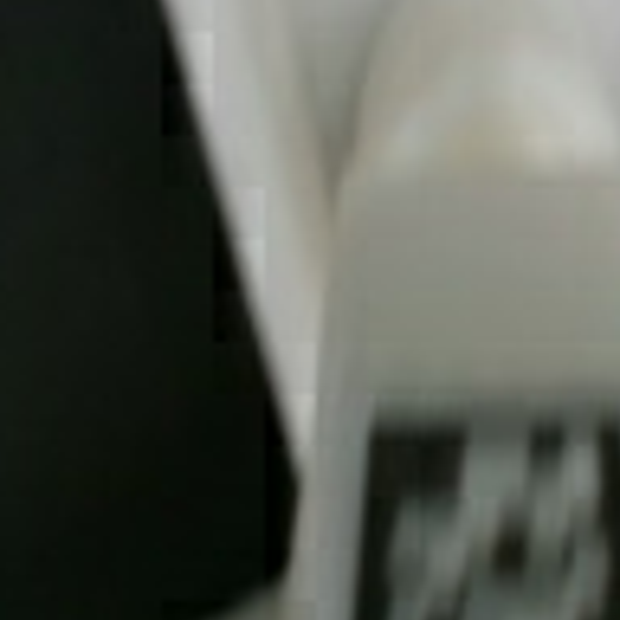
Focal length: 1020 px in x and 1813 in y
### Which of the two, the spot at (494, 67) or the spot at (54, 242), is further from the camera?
the spot at (54, 242)

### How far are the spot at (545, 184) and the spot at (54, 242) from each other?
3.0 inches

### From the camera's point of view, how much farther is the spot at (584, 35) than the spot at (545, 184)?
1.6 inches

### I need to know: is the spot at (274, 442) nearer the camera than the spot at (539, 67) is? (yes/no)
no

